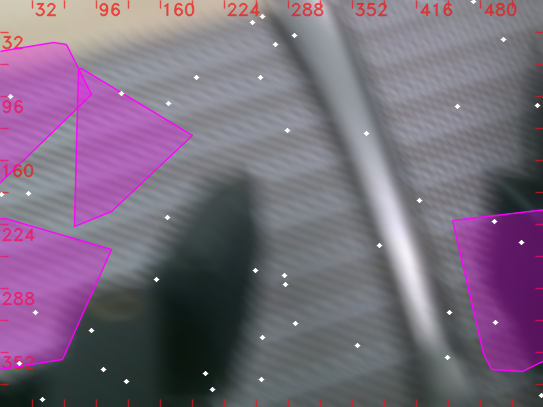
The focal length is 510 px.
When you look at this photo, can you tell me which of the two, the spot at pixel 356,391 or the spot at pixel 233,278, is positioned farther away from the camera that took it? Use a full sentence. Of the spot at pixel 356,391 and the spot at pixel 233,278, the more remote from the camera is the spot at pixel 356,391.
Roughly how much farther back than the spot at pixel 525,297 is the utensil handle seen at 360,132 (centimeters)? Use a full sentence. The additional distance from the camera to the utensil handle seen at 360,132, beyond the spot at pixel 525,297, is 4.9 cm.
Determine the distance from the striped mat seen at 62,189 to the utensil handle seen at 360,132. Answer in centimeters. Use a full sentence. The real-world distance between the striped mat seen at 62,189 and the utensil handle seen at 360,132 is approximately 7.7 cm.
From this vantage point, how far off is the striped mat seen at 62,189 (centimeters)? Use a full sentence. From the viewpoint of this photo, the striped mat seen at 62,189 is 13.4 cm away.
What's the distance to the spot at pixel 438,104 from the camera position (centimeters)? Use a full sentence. The spot at pixel 438,104 appears at a camera distance of 13.1 cm.
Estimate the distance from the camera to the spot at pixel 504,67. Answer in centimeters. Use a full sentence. The spot at pixel 504,67 appears at a camera distance of 13.3 cm.
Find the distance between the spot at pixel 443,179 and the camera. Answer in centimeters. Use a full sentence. Relative to the camera, the spot at pixel 443,179 sits at a depth of 12.5 cm.
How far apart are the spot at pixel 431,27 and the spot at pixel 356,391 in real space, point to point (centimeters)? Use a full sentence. The estimated distance from the spot at pixel 356,391 to the spot at pixel 431,27 is 9.8 cm.
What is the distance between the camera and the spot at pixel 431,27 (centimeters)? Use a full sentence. The z-distance from the camera to the spot at pixel 431,27 is 13.8 cm.
